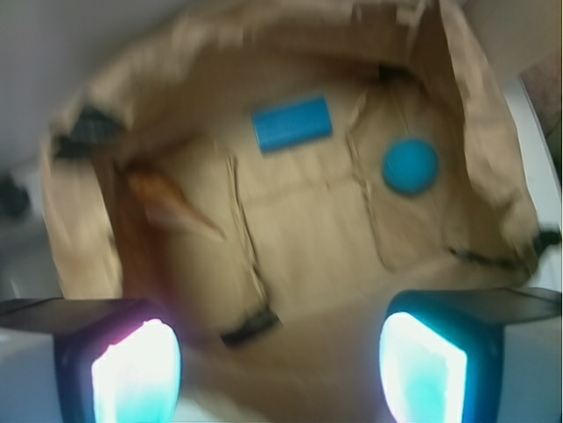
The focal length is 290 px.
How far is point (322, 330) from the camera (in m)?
0.235
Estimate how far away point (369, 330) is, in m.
0.233
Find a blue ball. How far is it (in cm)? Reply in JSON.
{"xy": [411, 160], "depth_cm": 21.3}
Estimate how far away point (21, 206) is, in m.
0.264
